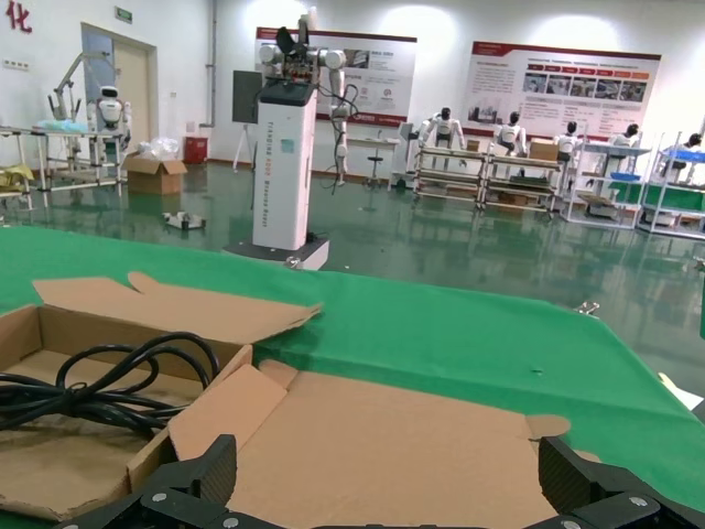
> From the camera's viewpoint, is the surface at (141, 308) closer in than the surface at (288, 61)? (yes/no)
Yes
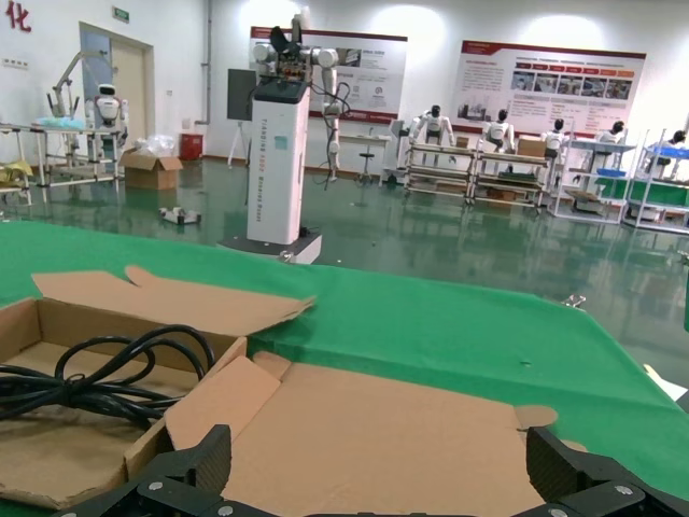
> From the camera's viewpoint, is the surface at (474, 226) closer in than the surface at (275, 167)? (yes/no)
No
